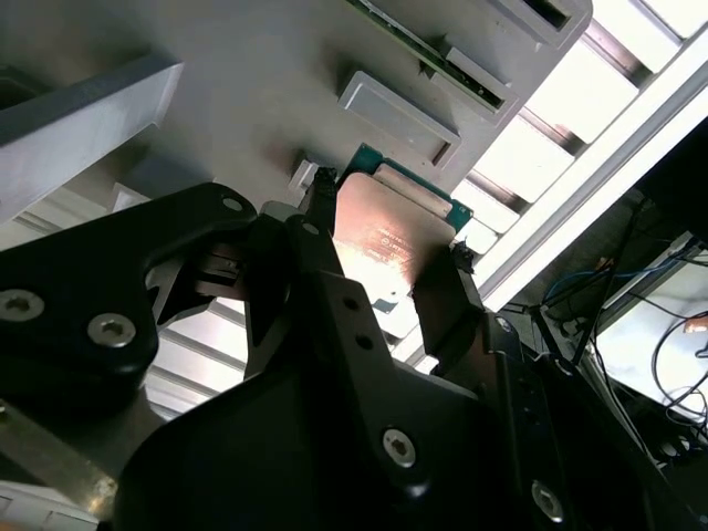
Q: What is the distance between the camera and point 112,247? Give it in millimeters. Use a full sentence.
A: The distance from the camera to point 112,247 is 78 mm.
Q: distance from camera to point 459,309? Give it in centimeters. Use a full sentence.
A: Along the camera's viewing axis, point 459,309 is 12.9 cm out.
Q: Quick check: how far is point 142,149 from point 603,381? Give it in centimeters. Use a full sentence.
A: Measured in 3D, the distance from point 142,149 to point 603,381 is 117.0 cm.
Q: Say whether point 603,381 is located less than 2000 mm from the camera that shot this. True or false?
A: true
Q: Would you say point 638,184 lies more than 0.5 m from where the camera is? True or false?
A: true
